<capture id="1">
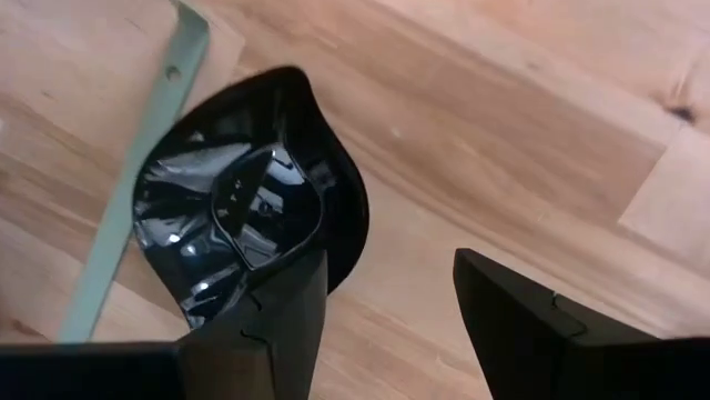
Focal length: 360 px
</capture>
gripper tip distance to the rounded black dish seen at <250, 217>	7 centimeters.
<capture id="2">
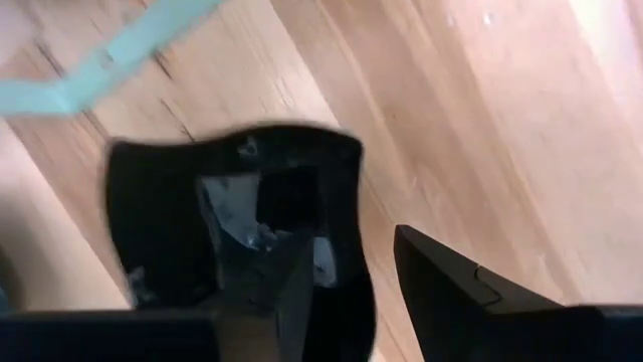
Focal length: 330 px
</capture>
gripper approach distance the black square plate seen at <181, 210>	3 centimeters.
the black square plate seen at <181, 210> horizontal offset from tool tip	7 centimeters to the left.
